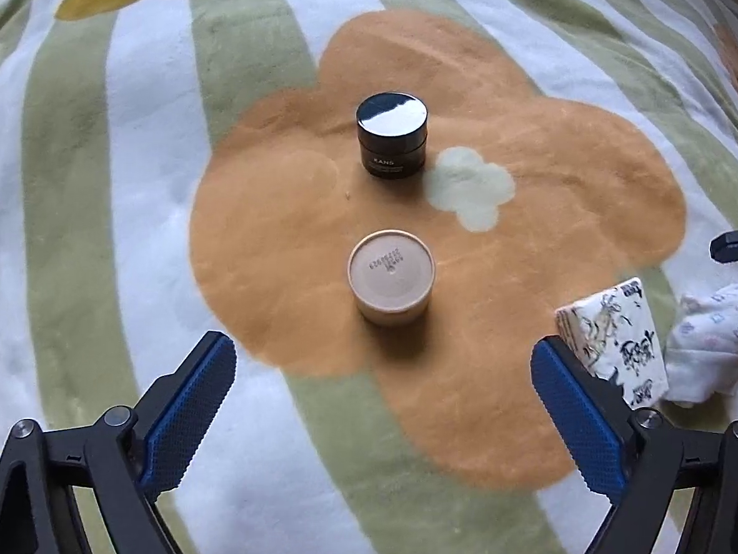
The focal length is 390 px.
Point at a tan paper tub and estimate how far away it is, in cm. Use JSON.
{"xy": [392, 285], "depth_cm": 14.3}
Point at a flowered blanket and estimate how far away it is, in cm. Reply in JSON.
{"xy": [72, 149], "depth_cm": 17.6}
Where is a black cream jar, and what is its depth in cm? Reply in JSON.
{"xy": [392, 134], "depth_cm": 17.4}
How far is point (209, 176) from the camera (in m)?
0.187
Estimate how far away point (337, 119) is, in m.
0.207
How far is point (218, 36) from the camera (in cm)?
21.8
